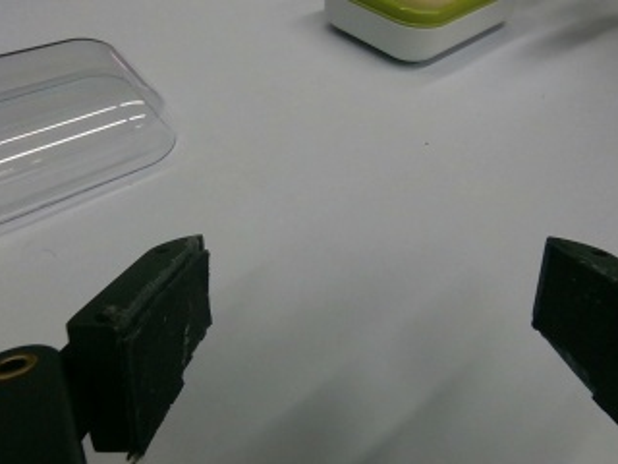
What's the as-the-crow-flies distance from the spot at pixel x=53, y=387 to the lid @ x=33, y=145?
Around 0.188 m
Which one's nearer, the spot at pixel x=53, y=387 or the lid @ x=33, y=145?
The spot at pixel x=53, y=387
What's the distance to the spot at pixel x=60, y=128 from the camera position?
Around 0.215 m
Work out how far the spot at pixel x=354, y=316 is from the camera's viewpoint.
Around 0.154 m
